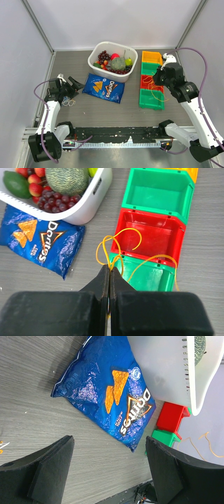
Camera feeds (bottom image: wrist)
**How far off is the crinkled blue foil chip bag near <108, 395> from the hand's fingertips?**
14.1 cm

